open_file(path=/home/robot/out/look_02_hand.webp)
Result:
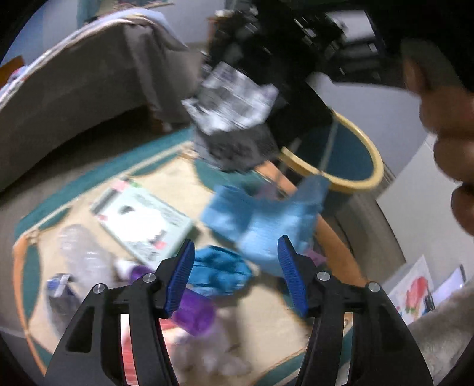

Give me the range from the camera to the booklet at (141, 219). 18.2 cm
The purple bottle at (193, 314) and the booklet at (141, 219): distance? 12.2 cm
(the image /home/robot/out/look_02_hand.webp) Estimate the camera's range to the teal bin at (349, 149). 36.1 cm
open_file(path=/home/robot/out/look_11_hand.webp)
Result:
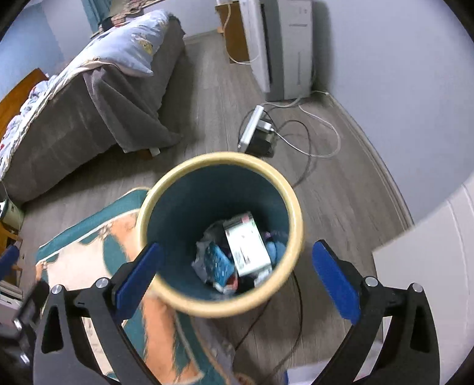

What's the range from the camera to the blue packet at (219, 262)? 38.5 cm
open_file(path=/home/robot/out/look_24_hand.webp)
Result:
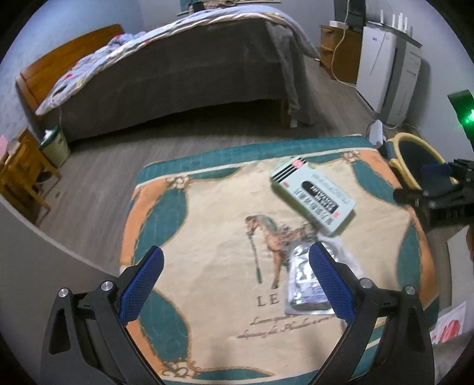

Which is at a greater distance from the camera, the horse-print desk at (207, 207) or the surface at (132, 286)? The horse-print desk at (207, 207)
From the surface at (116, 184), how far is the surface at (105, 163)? 23.5 cm
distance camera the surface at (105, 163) 78.5 cm
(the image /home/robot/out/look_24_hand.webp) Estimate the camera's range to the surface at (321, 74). 121.5 cm
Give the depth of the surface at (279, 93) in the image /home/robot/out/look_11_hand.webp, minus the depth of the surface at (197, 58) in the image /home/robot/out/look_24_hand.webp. 23.8 cm
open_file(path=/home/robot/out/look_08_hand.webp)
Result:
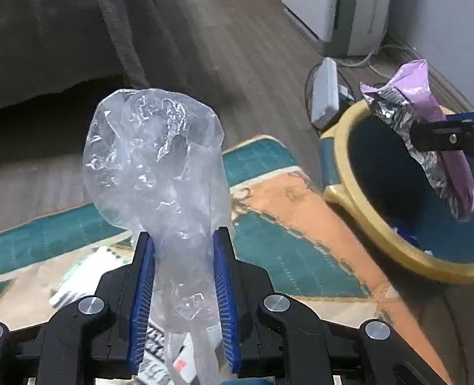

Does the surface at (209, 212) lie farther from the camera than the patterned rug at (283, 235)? No
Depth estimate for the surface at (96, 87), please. 82.5 cm
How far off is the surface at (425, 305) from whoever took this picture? 49.1 cm
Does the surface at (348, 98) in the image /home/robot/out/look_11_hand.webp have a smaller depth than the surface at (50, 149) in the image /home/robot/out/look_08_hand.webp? Yes
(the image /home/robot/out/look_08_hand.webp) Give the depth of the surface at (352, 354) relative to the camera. 7.3 cm
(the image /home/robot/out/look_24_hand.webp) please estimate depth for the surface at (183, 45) 51.0 cm
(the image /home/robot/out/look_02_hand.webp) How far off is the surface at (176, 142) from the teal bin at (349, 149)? 37.3 cm
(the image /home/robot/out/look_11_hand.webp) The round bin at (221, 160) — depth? 32.4 cm
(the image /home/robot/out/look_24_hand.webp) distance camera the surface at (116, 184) 68.2 cm
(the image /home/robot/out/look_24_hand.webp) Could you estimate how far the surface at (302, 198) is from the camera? 24.7 cm
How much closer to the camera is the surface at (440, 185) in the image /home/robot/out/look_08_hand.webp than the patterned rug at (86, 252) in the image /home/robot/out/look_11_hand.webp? 10.4 cm
